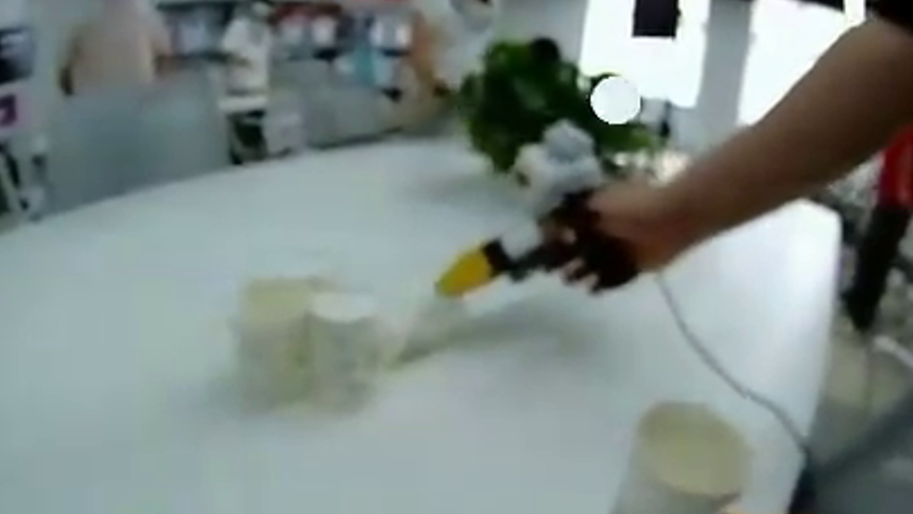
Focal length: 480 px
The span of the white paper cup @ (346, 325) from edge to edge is 5.5 centimeters.
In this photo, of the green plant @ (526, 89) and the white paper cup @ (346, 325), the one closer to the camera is the white paper cup.
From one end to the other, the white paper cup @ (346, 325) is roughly 8.9 centimeters.
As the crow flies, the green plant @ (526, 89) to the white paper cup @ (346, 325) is 57.0 centimeters.
